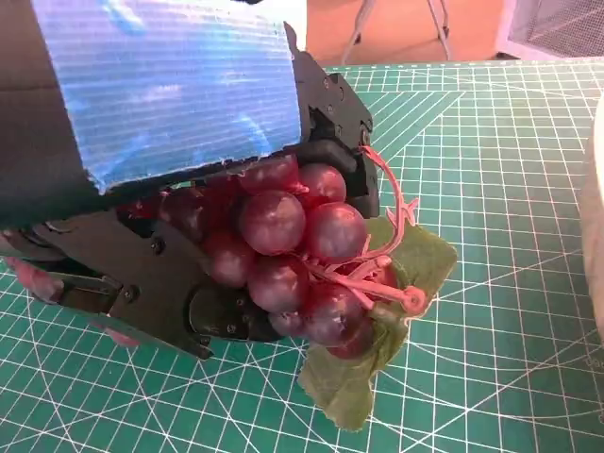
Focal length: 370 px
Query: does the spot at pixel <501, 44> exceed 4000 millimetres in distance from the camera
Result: no
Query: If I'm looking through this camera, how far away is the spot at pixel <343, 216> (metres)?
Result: 0.103 metres
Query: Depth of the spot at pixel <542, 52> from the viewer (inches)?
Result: 68.7 inches
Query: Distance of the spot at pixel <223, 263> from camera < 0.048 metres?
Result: no
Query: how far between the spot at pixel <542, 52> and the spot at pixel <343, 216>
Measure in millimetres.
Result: 2166 millimetres
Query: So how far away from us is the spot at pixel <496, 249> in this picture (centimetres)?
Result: 15.6 centimetres
